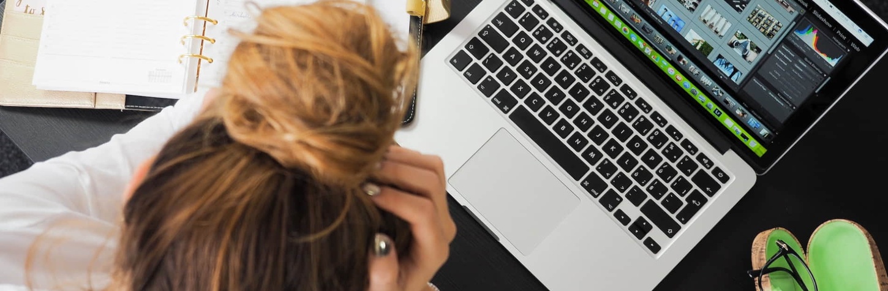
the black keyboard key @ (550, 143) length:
92 mm
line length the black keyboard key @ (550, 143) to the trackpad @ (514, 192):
58 mm
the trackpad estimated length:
104 mm
